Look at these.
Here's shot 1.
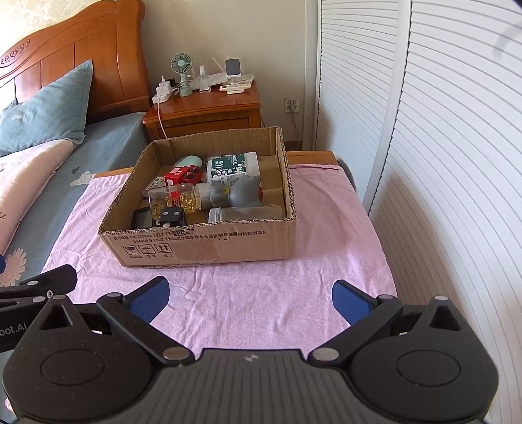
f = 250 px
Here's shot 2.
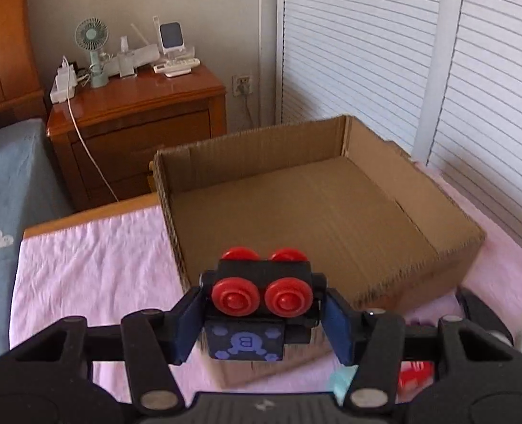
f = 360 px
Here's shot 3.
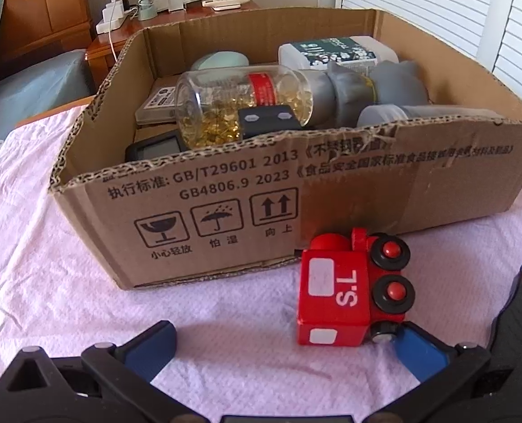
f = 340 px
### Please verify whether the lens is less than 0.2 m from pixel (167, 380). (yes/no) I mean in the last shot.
Yes

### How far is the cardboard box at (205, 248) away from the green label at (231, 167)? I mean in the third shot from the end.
0.145 m

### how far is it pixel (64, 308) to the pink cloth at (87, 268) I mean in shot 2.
0.055 m

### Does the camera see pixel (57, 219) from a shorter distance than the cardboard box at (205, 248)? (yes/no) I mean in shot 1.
No

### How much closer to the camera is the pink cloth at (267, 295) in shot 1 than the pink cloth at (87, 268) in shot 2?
0.047 m

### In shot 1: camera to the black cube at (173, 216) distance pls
0.312 m

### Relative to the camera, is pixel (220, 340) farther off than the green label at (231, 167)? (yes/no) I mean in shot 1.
No

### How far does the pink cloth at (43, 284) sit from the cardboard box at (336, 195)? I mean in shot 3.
0.174 m

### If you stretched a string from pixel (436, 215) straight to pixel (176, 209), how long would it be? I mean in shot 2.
0.276 m

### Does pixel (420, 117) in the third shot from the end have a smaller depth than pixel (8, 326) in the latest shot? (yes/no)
No

